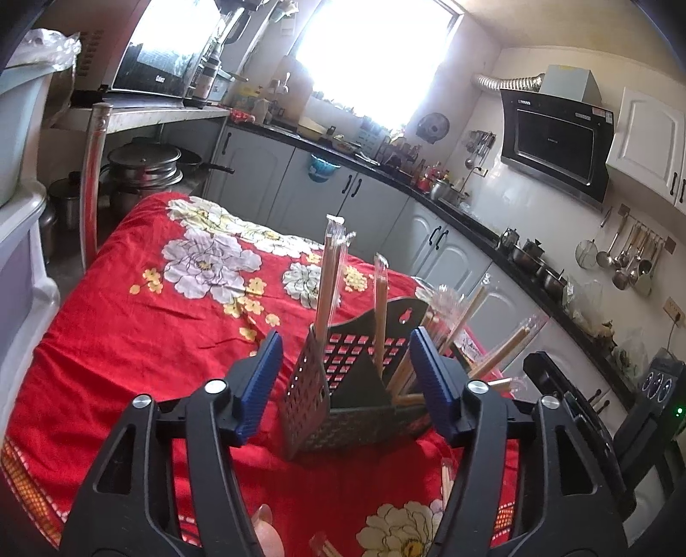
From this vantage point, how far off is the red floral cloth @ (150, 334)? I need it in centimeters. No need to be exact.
approximately 24 cm
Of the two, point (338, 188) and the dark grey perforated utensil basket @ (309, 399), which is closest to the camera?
the dark grey perforated utensil basket @ (309, 399)
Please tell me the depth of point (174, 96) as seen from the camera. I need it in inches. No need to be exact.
approximately 17 in
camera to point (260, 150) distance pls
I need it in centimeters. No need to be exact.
approximately 130 cm
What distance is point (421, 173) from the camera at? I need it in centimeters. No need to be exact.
approximately 202 cm
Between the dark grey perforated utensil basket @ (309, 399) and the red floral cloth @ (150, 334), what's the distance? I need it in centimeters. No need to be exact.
approximately 20 cm
